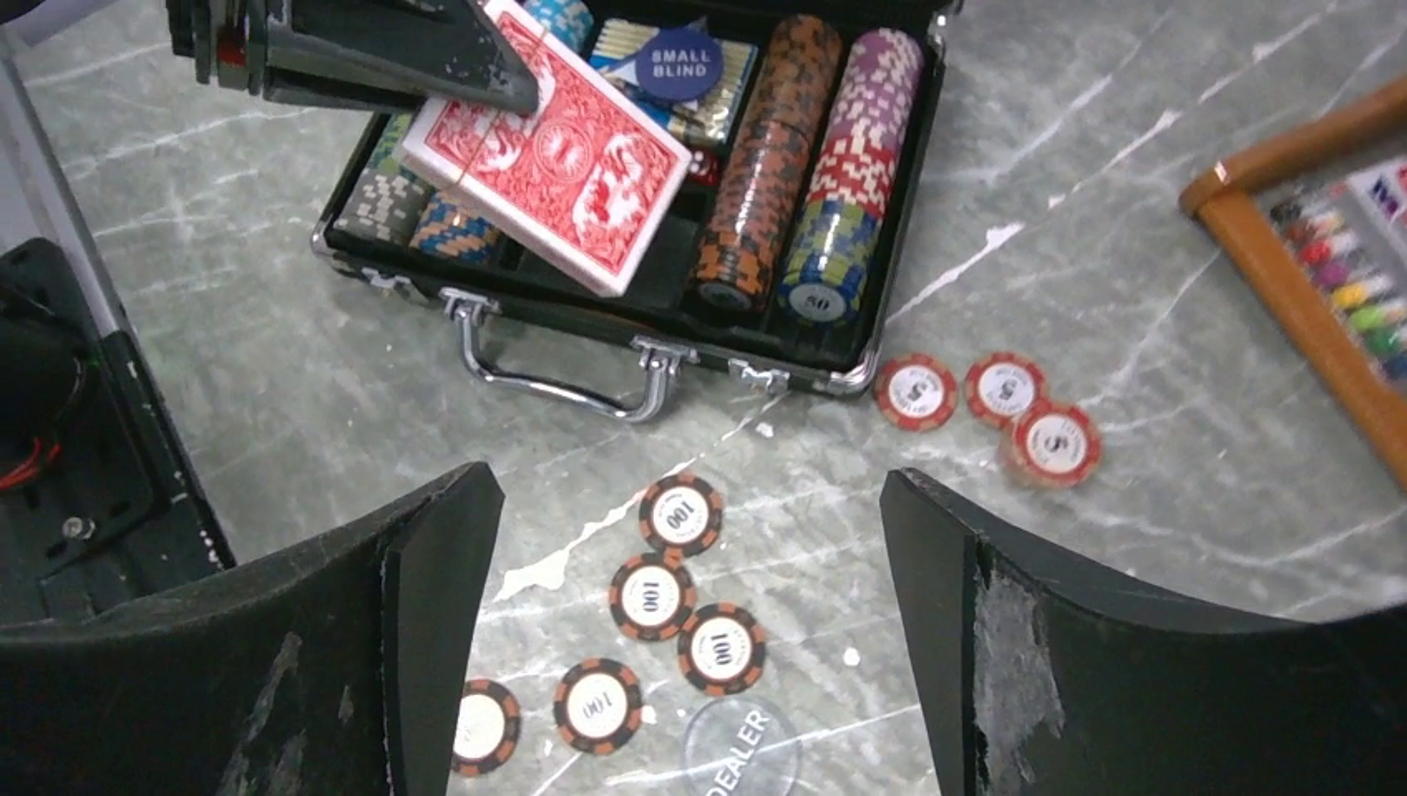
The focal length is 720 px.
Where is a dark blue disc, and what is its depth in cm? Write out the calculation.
Location: (681, 57)
Opposite edges: (635, 70), (722, 59)
Apparent size = √((722 − 635)² + (70 − 59)²) = 88 px
Actual size ≈ 4.7 cm
Distance from the camera = focal length × actual size / apparent size = 720 × 4.7 / 88 = 38.5 cm
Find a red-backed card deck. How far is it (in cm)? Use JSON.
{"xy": [569, 173], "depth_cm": 25.7}
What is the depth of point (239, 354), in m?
0.396
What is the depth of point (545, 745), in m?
0.320
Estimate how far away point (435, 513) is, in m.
0.116
